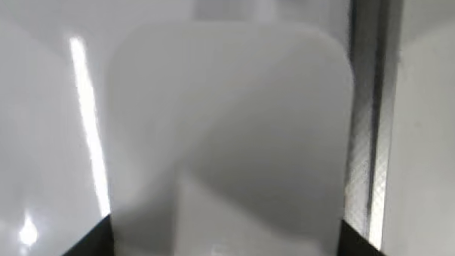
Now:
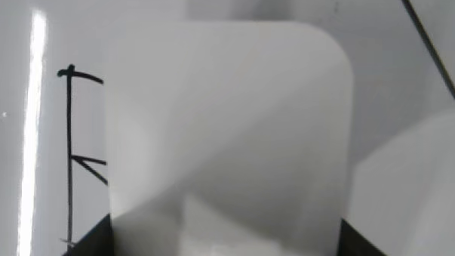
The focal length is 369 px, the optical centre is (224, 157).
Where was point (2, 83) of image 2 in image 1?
out of view
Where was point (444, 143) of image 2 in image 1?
out of view
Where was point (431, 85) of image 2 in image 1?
out of view
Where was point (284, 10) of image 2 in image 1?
out of view
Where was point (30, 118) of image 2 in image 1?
out of view
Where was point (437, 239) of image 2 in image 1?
out of view
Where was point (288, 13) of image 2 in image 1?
out of view
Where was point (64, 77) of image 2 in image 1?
out of view
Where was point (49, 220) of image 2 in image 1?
out of view
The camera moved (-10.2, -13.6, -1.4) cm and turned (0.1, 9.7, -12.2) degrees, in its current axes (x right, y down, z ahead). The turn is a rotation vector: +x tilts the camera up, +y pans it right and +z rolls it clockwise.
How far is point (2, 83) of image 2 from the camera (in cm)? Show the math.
In image 1: out of view, so can't triangulate
Depth by eye ≈ 15.7 cm
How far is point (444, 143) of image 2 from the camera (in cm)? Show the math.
In image 1: out of view, so can't triangulate
Depth by eye ≈ 14.0 cm
